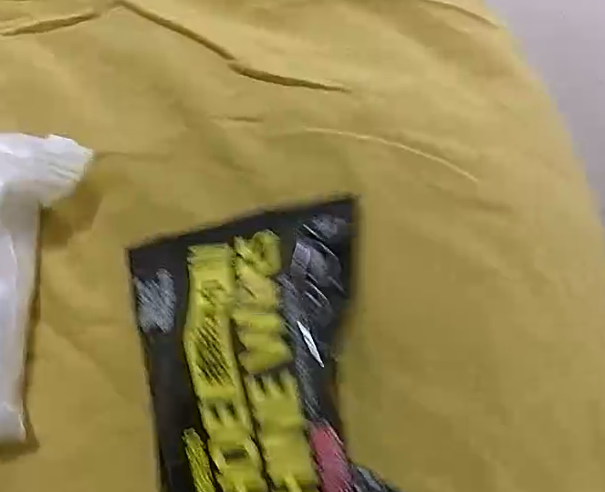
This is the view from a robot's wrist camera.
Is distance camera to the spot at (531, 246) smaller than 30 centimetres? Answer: yes
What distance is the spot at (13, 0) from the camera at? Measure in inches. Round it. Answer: 9
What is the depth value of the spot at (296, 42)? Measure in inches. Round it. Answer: 8
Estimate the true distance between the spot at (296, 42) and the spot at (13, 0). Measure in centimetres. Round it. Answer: 15
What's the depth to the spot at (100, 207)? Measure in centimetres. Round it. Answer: 19
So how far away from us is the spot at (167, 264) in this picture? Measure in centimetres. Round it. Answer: 18
